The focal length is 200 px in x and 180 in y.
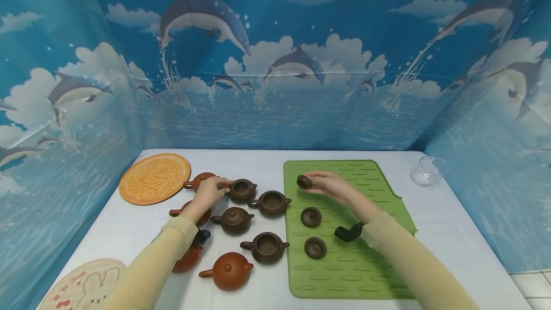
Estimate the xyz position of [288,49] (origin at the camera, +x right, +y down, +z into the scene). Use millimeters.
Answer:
(46, -257, 449)

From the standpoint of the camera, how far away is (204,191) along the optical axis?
19.01 inches

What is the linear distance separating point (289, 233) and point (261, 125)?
362mm

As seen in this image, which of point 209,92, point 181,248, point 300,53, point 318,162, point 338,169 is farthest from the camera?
point 318,162

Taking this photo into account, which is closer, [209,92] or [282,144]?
[209,92]

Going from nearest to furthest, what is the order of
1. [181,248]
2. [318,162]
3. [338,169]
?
1. [181,248]
2. [338,169]
3. [318,162]

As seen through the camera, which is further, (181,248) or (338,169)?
(338,169)

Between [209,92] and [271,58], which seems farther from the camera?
[209,92]

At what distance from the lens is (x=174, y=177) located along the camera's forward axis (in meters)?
0.66

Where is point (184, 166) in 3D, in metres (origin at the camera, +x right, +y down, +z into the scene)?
(-0.282, 0.044, 0.688)

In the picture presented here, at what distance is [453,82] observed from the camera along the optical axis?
499 mm

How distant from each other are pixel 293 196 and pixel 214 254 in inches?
10.40

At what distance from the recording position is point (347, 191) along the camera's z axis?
44.0 centimetres

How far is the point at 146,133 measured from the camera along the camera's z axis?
0.70 meters

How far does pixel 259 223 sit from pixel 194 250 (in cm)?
17.1

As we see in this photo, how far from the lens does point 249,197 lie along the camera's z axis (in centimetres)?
56.2

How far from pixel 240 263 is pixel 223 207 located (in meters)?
0.19

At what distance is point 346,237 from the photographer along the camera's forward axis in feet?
1.46

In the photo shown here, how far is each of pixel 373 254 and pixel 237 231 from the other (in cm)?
32.5

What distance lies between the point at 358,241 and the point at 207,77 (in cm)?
58.4

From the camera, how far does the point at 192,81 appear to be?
53.7cm

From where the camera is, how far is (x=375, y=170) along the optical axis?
645 mm

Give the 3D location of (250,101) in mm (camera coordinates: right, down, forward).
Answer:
(-48, -164, 567)
